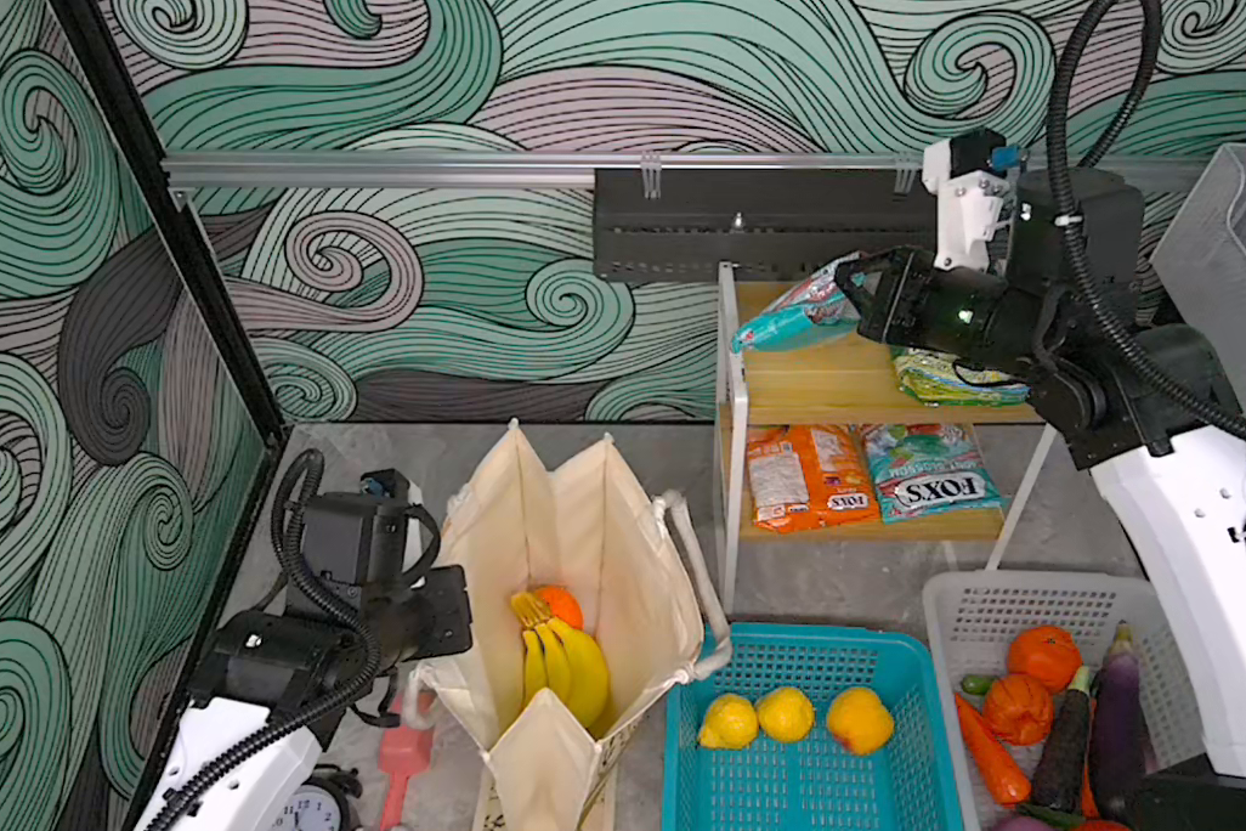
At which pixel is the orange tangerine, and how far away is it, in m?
(559, 601), 0.982 m
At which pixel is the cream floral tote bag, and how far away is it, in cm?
(589, 591), 104.3 cm
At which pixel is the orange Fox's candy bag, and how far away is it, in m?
(799, 478), 0.936 m
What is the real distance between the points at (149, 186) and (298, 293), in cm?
19.8
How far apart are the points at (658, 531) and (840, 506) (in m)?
0.237
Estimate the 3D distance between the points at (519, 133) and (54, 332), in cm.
49.7
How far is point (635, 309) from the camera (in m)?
1.144
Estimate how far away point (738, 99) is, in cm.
92.9
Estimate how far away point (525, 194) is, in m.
1.016
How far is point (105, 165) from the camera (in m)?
0.912
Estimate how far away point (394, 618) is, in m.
0.606
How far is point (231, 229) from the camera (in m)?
1.042
